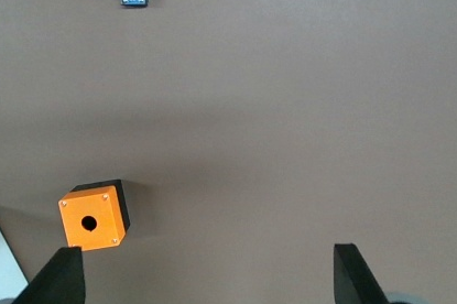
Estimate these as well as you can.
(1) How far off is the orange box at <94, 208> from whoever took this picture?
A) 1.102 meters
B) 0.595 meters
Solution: B)
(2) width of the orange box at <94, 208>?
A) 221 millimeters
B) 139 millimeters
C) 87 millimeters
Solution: C)
